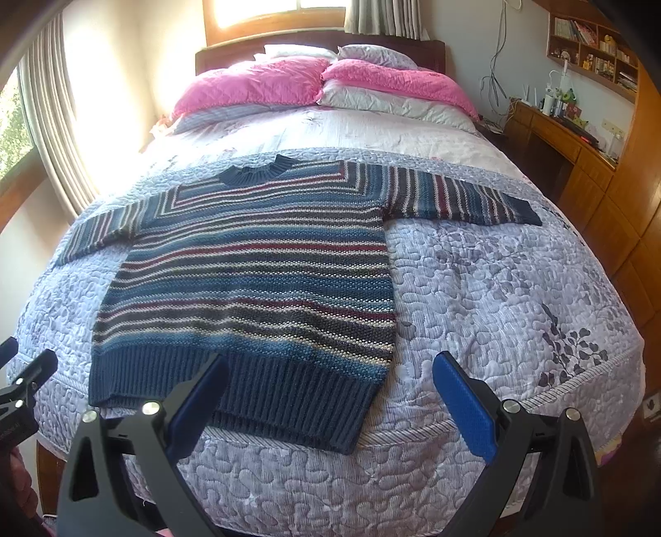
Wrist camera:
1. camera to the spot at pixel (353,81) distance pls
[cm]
76.8 cm
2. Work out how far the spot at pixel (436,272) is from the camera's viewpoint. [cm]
35.2 cm
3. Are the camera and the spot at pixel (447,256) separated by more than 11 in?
yes
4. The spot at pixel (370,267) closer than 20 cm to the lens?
no
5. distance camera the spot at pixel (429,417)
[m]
0.234 m
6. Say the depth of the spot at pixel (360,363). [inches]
10.3 in
